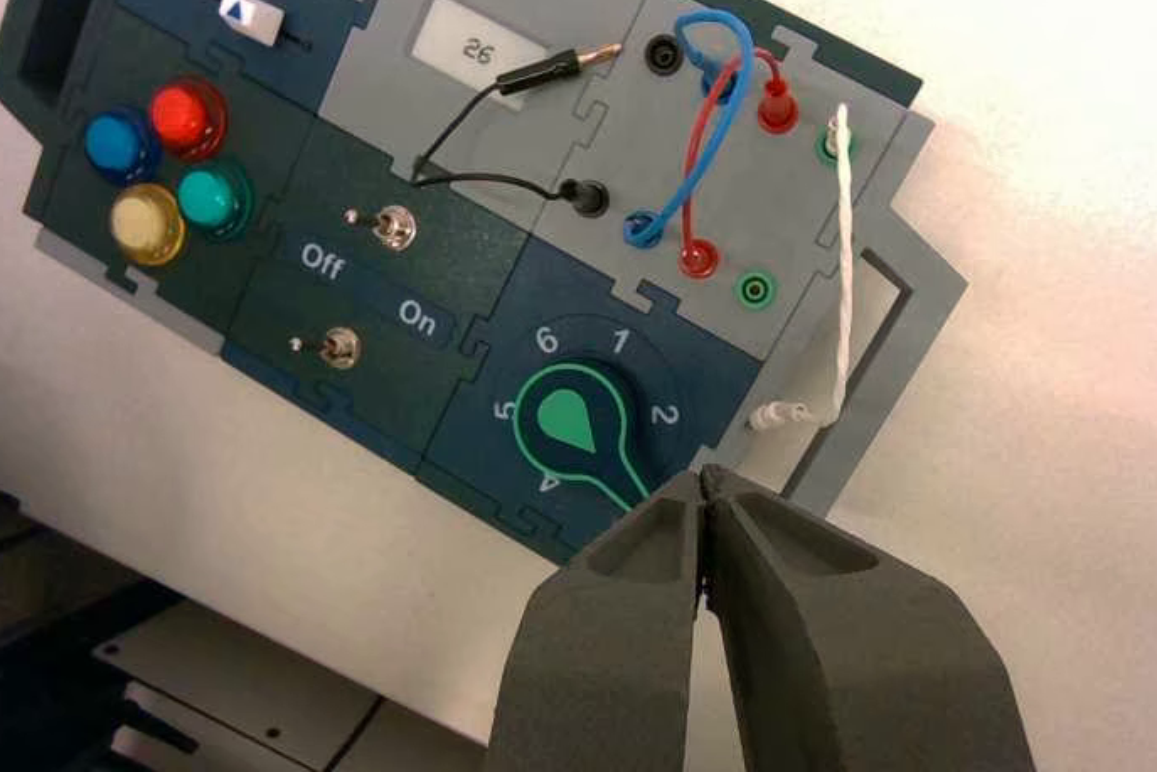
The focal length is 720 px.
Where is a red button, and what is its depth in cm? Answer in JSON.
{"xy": [189, 107], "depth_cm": 28.3}
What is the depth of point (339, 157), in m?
0.28
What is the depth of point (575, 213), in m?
0.27
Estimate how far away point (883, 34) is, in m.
0.30
